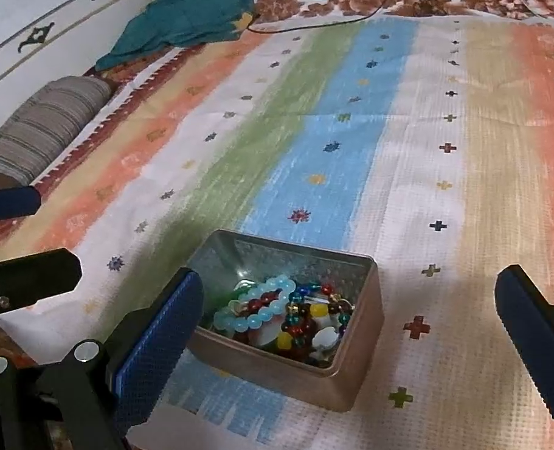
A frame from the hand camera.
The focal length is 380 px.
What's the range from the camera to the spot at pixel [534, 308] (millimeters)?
79 mm
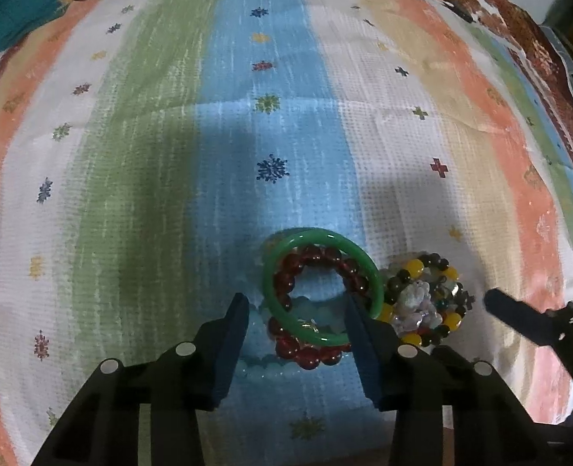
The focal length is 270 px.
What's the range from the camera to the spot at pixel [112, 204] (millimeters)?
156 mm
